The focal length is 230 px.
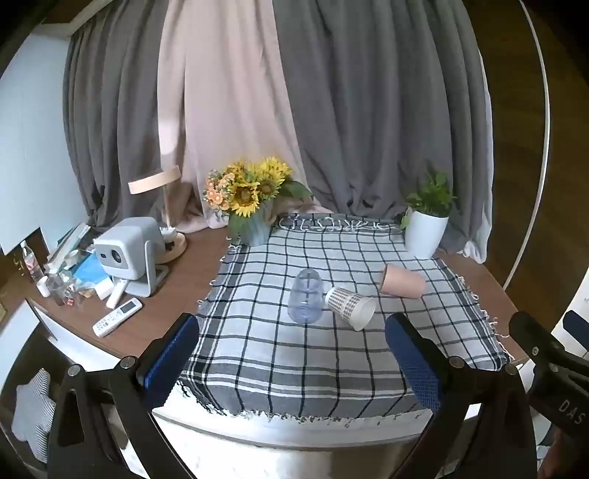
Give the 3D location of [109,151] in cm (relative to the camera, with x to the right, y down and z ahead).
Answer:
(-76.5, -41.1, 64.7)

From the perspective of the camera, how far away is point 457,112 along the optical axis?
45.7 cm

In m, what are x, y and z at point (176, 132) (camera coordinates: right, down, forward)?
(-0.413, -0.423, 0.654)

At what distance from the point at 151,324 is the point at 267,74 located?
0.783 m

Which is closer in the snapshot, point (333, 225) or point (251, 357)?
point (251, 357)

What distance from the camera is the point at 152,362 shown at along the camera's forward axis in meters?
0.066

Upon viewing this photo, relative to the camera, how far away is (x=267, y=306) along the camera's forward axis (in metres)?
0.503

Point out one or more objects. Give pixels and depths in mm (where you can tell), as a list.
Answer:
- clear bluish plastic cup (305, 300)
- sunflower vase (250, 206): 574 mm
- white plant pot (425, 228): 590 mm
- projector (127, 251): 431 mm
- checked cloth (295, 361): 378 mm
- pink cup (401, 281): 478 mm

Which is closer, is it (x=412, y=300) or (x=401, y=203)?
(x=412, y=300)

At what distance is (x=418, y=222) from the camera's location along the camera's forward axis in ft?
1.961

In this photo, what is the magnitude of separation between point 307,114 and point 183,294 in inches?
25.68

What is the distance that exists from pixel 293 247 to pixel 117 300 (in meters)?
0.567

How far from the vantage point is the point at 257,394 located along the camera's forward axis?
33.4 centimetres

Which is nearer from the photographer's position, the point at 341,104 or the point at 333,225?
the point at 341,104

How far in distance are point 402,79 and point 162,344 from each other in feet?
2.801

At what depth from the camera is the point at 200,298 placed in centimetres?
52.7

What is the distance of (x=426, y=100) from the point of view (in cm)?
49.8

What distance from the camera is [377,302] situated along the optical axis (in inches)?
19.73
